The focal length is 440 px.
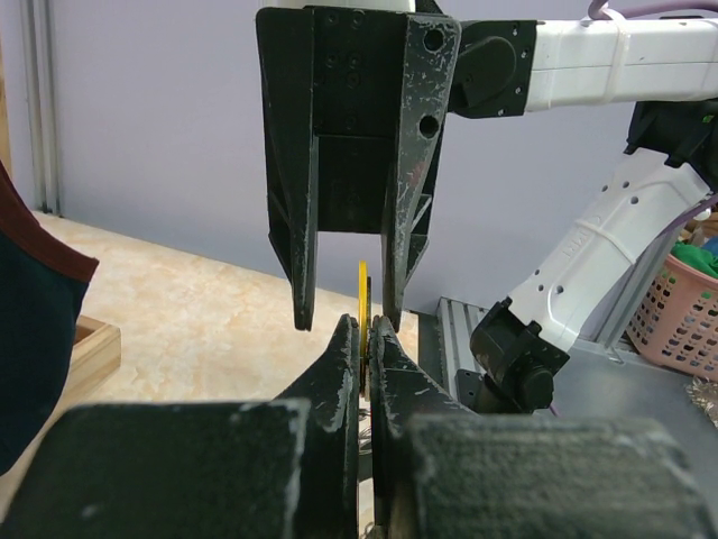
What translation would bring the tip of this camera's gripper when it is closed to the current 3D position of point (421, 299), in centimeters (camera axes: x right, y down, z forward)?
(10.1, 3.3, 64.6)

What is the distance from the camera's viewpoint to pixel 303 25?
160mm

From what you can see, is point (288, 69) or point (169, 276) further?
point (169, 276)

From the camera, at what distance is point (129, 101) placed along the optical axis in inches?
28.10

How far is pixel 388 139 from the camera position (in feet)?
0.596

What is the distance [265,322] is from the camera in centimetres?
59.9

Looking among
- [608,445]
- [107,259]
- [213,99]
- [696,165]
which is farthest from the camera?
[213,99]

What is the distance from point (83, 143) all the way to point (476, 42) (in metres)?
0.745

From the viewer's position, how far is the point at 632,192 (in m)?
0.382

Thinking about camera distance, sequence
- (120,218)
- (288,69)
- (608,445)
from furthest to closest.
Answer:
(120,218)
(288,69)
(608,445)

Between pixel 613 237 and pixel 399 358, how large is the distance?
360 millimetres

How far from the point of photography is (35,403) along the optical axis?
0.290 m

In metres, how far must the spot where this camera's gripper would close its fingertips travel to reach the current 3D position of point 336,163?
0.079

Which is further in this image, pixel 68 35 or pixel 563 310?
pixel 68 35

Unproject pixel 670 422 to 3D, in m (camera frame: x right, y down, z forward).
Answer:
(0.423, 0.211, 0.600)

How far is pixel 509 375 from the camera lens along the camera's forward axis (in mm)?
423

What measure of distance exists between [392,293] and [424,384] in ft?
0.234

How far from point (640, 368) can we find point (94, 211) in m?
0.996

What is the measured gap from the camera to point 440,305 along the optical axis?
2.522 ft

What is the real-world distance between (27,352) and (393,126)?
0.266 meters

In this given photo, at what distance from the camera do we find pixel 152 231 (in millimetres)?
803

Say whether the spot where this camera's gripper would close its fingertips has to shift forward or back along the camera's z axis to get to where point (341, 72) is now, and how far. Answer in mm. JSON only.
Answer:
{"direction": "forward", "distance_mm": 22}

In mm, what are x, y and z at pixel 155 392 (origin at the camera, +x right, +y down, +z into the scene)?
(-213, 124, 442)

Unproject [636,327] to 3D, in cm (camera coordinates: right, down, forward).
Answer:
(48.2, 10.1, 77.0)

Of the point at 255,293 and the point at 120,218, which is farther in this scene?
the point at 120,218

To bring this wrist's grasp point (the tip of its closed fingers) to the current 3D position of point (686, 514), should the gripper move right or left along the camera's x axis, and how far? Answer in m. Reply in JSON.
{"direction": "right", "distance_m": 0.020}

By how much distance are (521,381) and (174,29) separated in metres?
0.692
